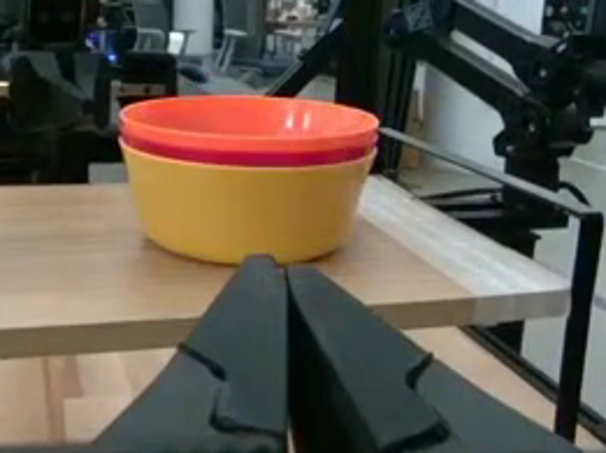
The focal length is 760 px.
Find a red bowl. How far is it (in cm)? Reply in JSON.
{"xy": [182, 154], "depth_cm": 31.5}
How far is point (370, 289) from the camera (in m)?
0.306
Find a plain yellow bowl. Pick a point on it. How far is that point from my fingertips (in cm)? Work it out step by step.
Where the fingertips would meet: at (292, 294), depth ~ 11.0 cm
Plain yellow bowl: at (224, 214), depth ~ 31.7 cm
Ahead = object depth - fingertip depth = 31.7 - 11.0 = 20.7 cm
Right of the fingertips ~ -1.0 cm
Down from the fingertips ~ 0.3 cm
Distance = sqrt(ahead**2 + right**2 + down**2) = sqrt(20.7**2 + (-1.0)**2 + 0.3**2) = 20.7 cm
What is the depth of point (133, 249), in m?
0.340
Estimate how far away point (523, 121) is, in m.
0.912
